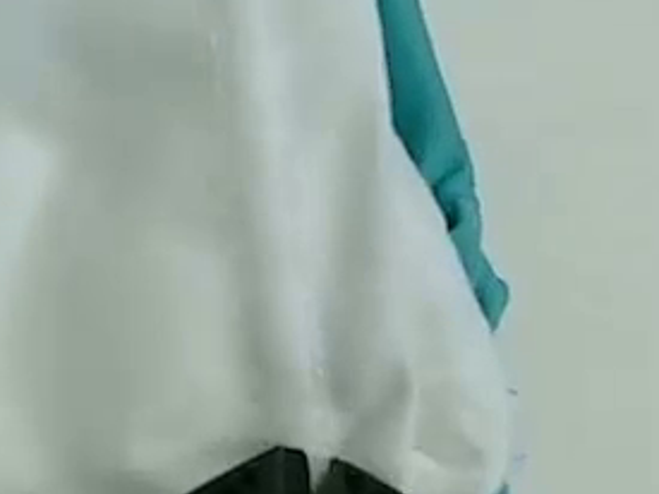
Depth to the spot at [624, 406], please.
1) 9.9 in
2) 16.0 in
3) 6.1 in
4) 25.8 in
3
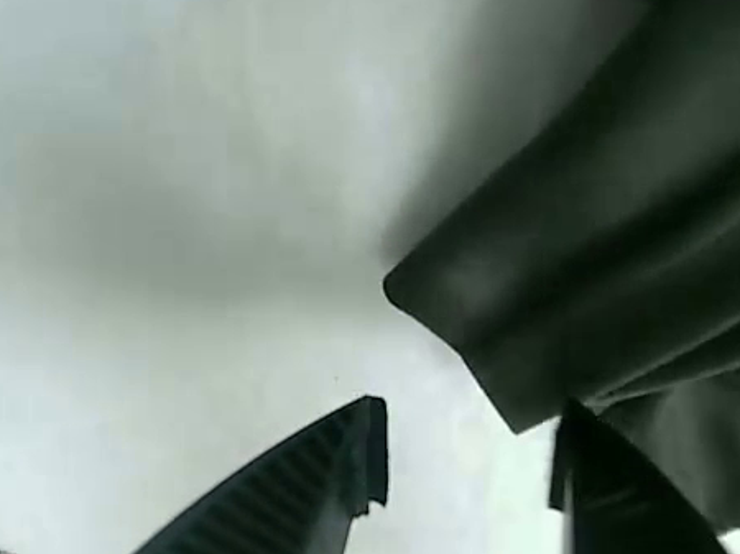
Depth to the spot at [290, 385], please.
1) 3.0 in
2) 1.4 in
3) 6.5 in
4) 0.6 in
3
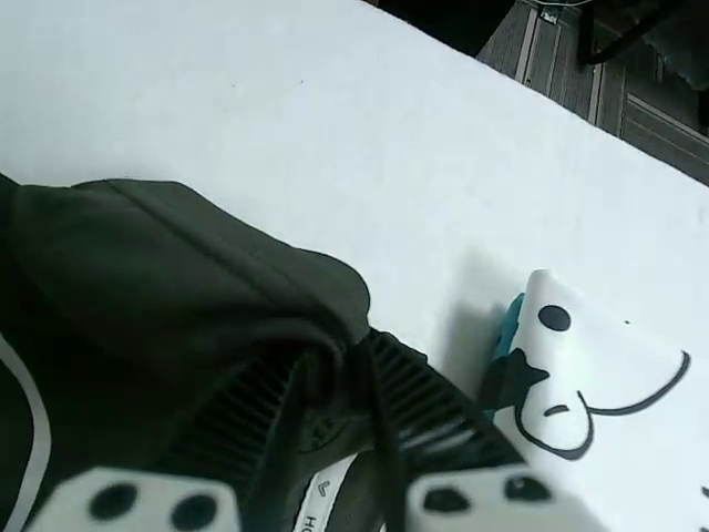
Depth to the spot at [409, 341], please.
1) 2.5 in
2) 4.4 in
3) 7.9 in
3
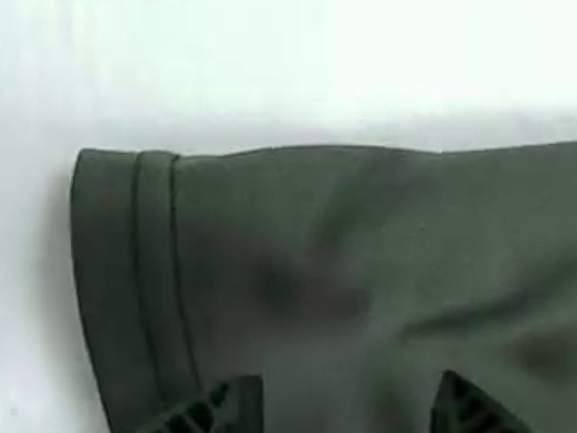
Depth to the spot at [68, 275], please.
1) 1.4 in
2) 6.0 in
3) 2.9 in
2
